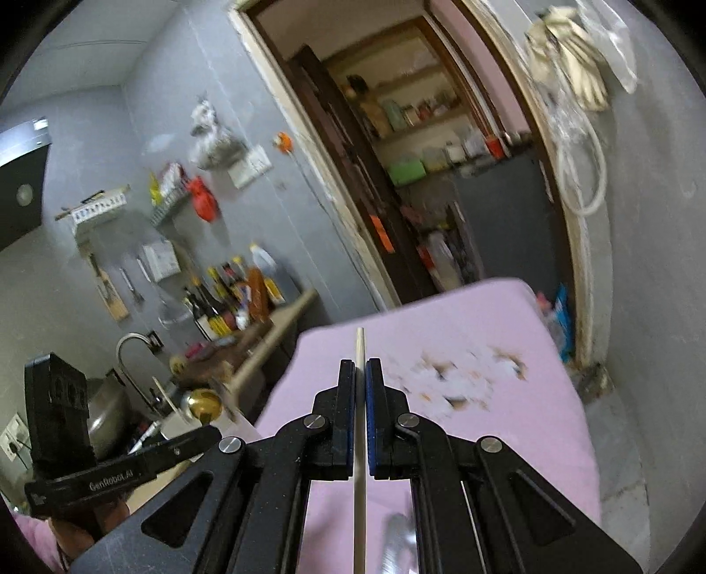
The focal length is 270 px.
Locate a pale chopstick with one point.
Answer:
(360, 345)

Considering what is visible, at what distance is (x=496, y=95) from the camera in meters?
1.087

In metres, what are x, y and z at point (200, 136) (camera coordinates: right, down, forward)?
(-0.545, -0.572, 0.721)

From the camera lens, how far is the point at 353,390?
10.2cm

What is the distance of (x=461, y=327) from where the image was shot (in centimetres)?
40.8

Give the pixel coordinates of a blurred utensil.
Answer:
(397, 543)

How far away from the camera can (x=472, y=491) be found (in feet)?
0.188

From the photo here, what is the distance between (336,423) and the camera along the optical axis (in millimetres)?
82

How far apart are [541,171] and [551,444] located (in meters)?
1.141

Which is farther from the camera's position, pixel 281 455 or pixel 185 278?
pixel 185 278

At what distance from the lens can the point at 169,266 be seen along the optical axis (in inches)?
36.30

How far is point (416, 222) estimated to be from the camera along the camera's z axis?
181.7 centimetres

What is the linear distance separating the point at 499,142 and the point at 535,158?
0.622ft

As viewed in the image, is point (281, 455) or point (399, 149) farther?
point (399, 149)

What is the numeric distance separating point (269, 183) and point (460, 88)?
1.598 meters

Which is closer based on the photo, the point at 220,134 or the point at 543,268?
the point at 220,134

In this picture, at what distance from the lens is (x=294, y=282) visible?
3.249 ft

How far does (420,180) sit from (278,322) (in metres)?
1.541

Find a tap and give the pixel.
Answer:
(120, 355)

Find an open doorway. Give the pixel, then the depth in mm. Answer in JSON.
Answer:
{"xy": [419, 199], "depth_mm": 1897}

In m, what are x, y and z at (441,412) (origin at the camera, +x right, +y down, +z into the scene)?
(0.103, 0.136, 0.291)
